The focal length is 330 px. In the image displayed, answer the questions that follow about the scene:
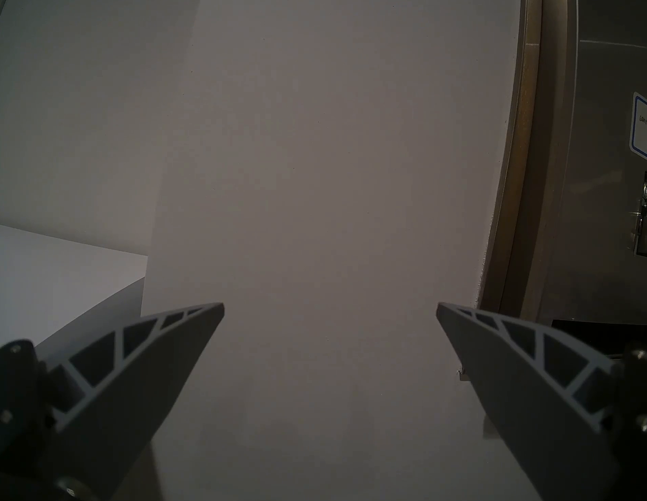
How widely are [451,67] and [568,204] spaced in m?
0.154

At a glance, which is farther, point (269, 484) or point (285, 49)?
point (269, 484)

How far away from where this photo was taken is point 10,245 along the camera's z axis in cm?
37.0

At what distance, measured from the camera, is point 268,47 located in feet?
0.755

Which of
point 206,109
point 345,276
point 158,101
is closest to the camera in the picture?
point 206,109

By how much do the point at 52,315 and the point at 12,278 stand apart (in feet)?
0.339

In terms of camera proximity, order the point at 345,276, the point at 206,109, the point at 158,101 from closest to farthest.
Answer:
the point at 206,109, the point at 345,276, the point at 158,101

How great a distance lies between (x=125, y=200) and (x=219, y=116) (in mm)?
329

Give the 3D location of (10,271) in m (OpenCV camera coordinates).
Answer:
(-0.322, 0.027, 0.294)

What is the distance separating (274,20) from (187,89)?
8.5 cm

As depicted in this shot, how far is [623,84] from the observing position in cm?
24.7

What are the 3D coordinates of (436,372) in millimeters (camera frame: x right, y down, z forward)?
(104, 114, 304)

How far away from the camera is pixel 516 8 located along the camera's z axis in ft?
0.750

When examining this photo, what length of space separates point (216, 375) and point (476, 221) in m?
0.254

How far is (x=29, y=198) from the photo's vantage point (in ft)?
1.463

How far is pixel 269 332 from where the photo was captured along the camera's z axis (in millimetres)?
268

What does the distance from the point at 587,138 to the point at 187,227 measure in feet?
1.107

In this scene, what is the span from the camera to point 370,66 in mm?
241

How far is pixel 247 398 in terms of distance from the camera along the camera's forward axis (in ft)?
0.900

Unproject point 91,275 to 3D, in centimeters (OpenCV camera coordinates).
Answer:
(-25.9, 3.1, 34.9)

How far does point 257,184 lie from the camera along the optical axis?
0.246 metres

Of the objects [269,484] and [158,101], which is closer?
[269,484]
